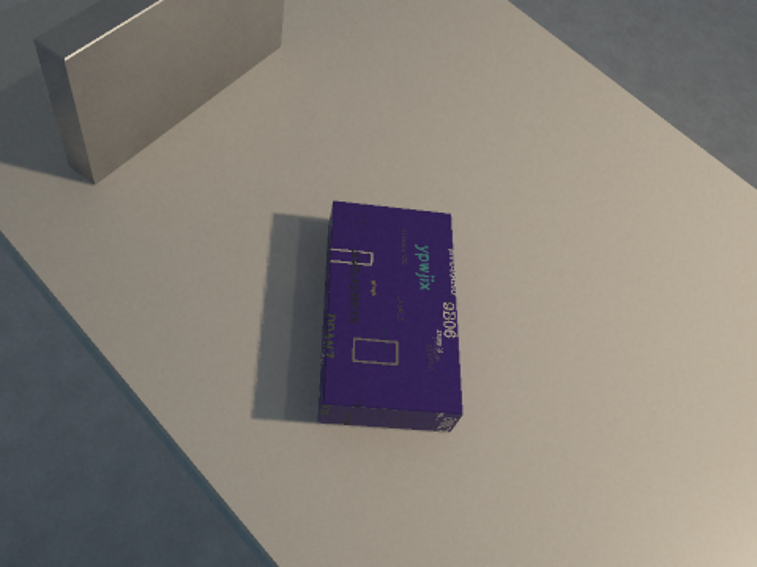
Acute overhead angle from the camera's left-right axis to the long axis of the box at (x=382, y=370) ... 90 deg
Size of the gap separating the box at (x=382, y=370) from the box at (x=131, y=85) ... 0.148 metres
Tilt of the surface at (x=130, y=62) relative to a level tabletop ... 90 deg
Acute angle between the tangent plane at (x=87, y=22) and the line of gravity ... 90 deg
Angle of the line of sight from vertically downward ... 33 deg
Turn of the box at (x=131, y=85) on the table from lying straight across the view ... 55 deg
